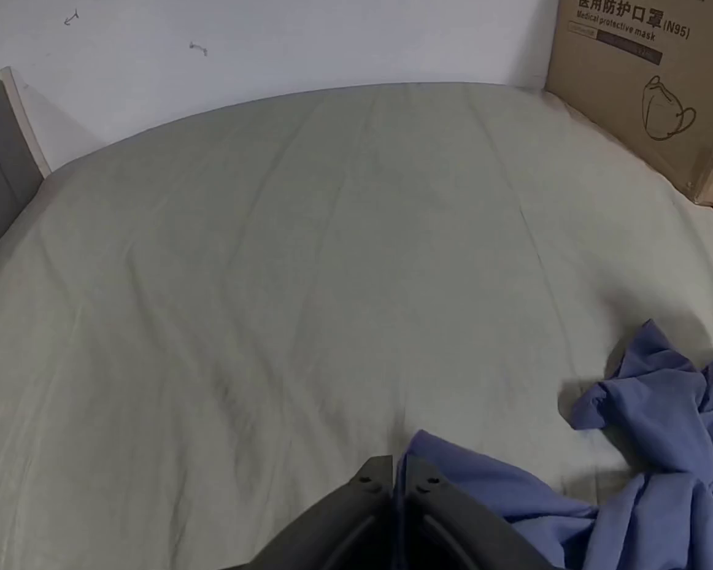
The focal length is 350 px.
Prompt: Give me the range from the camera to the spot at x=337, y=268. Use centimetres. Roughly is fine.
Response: 33

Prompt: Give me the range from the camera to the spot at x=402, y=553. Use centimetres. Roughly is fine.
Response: 8

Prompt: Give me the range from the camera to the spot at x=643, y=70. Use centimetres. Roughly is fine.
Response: 45

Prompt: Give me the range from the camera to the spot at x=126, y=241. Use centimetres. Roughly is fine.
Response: 41

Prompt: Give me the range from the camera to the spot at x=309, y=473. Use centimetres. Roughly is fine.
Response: 20

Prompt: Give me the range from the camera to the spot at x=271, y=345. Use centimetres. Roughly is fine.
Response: 27

